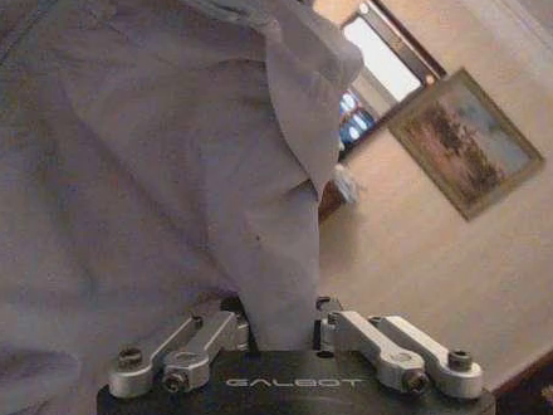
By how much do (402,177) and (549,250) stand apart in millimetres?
1058

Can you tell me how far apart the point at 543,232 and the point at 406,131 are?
111.0 cm

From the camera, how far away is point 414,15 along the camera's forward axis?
11.051 ft

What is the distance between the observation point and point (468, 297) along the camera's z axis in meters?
3.41

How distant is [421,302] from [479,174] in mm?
957

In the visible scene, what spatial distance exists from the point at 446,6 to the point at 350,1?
0.65 m

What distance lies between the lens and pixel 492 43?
329.9 centimetres

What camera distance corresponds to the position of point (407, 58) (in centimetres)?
332.6

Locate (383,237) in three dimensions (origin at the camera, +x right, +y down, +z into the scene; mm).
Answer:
(746, 204, 3477)

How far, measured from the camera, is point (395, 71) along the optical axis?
335.1cm

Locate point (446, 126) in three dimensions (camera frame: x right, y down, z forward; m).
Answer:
(1.150, -0.551, 3.364)

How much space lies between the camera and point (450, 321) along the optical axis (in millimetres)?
3437

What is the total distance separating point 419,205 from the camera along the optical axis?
342.9 cm

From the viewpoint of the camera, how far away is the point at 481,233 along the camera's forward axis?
3.37 m

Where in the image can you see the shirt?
(109, 179)
